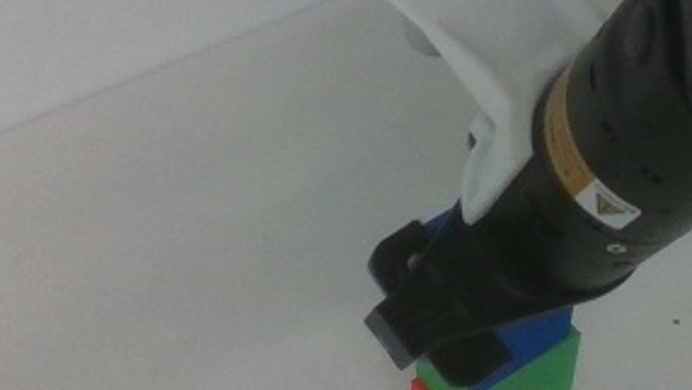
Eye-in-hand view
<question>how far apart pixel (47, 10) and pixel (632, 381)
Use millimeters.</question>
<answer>391 mm</answer>
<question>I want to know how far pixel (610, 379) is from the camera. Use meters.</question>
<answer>0.534 m</answer>
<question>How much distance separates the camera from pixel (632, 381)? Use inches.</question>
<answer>20.9 in</answer>
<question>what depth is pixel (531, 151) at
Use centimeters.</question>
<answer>29.7 cm</answer>
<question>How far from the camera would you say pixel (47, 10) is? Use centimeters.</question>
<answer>65.9 cm</answer>
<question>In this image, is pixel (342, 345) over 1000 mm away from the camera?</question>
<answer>no</answer>
